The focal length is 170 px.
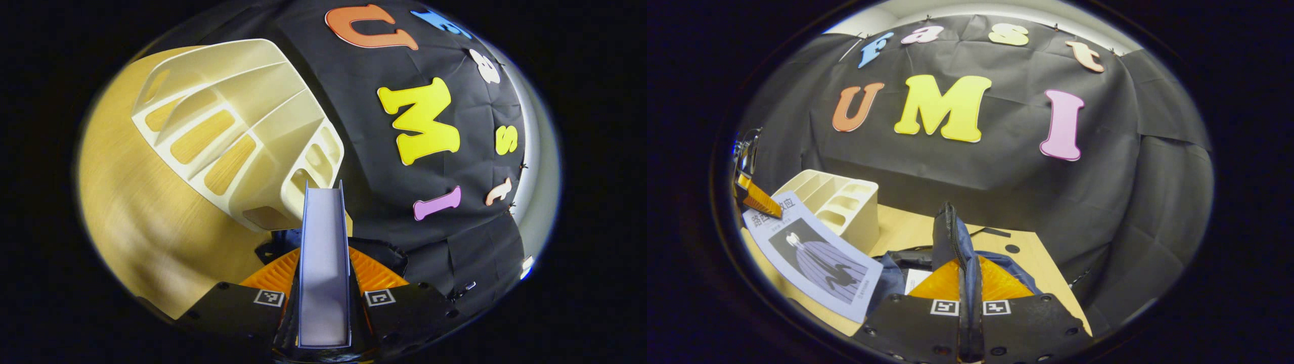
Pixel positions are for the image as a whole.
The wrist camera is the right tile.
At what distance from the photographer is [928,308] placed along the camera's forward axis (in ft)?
0.197

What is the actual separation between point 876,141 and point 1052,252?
0.997 metres

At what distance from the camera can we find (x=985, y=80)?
19.53 inches

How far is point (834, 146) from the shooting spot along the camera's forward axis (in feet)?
2.145

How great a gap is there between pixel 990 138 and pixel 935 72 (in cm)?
43.4

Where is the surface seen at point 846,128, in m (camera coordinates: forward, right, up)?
(0.617, -0.621, 0.408)

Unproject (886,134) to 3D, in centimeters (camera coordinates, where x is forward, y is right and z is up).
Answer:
(61.7, -34.7, 31.1)

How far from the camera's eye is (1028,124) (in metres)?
0.513

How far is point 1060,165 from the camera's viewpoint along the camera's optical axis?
0.536 metres

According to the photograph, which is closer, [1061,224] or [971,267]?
[971,267]

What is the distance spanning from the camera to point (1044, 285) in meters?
0.394

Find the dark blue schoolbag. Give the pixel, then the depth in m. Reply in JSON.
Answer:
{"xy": [955, 237], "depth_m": 0.145}

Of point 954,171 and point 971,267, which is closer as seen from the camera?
point 971,267

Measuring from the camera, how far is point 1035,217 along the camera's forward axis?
2.167 feet

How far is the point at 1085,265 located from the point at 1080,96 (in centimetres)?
91.3

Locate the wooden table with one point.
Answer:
(1021, 262)

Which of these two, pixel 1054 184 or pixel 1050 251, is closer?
pixel 1054 184

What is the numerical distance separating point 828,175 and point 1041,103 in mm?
831

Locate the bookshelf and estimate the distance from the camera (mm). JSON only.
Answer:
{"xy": [837, 207], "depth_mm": 344}

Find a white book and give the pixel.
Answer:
(917,280)

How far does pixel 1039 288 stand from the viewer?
0.379 m
